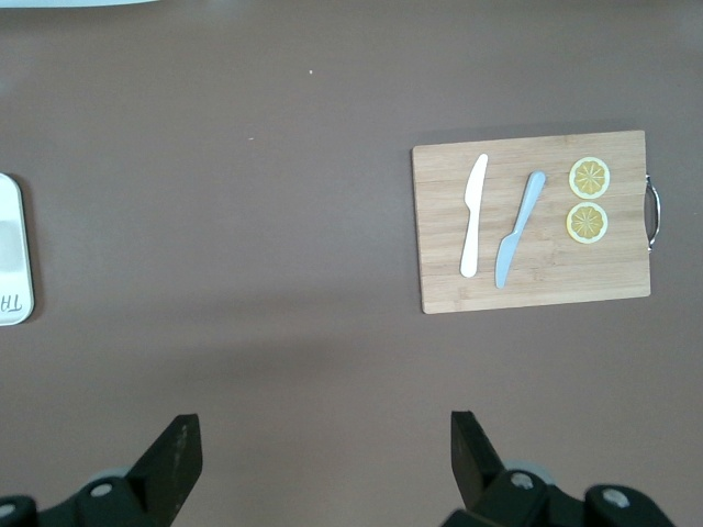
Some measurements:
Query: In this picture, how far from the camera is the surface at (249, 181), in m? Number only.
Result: 0.612
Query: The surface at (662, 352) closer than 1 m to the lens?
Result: Yes.
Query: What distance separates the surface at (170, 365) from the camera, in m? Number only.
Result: 0.625
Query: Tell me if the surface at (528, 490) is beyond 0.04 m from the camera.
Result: Yes.
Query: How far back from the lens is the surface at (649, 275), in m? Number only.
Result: 0.613
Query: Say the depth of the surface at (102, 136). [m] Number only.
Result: 0.607
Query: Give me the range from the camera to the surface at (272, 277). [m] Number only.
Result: 0.619
